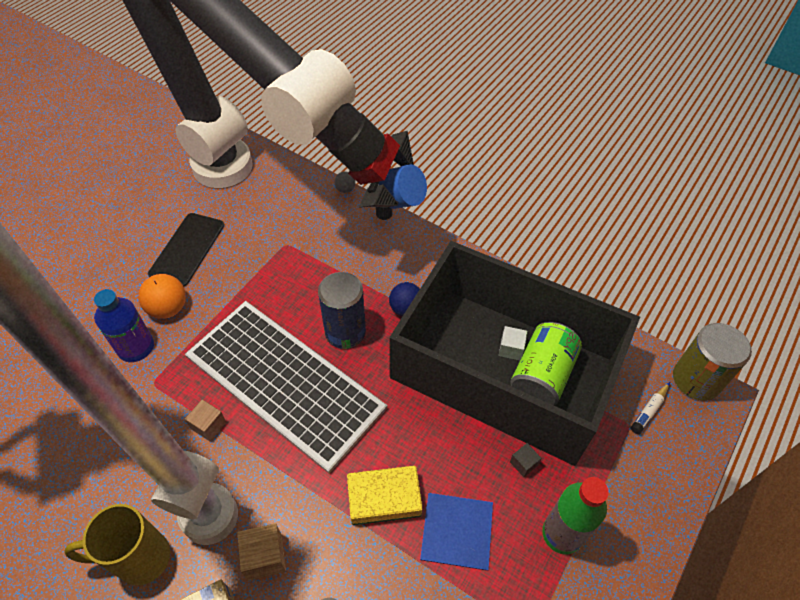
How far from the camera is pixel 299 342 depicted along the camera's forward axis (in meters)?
1.03

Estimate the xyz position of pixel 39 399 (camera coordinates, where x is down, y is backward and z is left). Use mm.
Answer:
(150, -990, 544)

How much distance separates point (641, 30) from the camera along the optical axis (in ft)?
9.15

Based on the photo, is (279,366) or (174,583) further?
(279,366)

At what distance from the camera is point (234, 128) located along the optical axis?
1184 millimetres

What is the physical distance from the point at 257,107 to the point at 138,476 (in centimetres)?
185.1

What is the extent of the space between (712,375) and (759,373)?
107.8 cm

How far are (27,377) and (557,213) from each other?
165.9 centimetres

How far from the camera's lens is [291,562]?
85.8cm

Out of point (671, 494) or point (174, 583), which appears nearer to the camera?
point (174, 583)

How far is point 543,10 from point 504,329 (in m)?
2.31

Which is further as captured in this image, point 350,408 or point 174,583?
point 350,408

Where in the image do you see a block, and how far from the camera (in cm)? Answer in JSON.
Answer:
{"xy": [512, 343], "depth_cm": 100.6}

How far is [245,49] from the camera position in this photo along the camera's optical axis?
33.87 inches

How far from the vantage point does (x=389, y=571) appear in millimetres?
852

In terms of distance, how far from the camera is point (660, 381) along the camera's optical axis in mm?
1014

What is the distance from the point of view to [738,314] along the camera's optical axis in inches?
77.10

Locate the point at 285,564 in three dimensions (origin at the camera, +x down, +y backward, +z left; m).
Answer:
(0.345, -0.857, 0.149)
